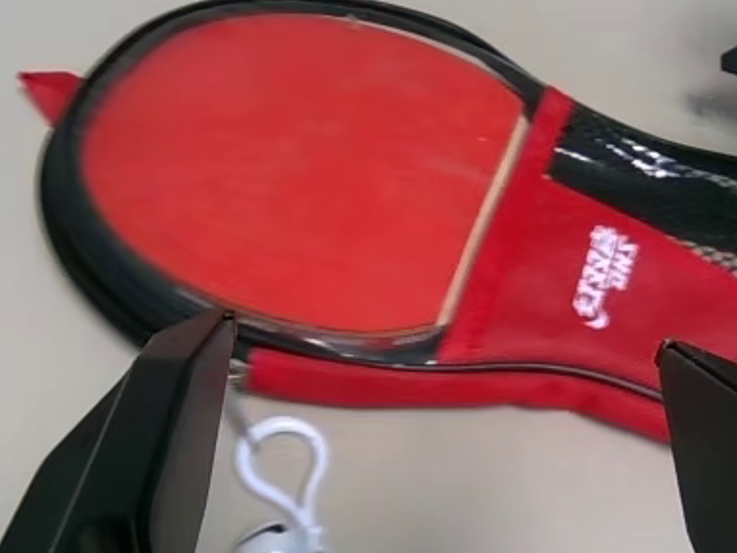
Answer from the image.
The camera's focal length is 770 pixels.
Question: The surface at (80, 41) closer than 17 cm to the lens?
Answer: no

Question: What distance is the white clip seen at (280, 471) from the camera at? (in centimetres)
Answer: around 19.6 cm

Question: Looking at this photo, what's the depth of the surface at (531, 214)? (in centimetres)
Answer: around 24.0 cm

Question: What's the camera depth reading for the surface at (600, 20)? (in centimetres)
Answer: around 34.0 cm

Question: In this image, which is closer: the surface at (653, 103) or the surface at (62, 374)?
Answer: the surface at (62, 374)

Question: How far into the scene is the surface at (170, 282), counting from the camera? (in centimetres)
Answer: around 21.3 cm

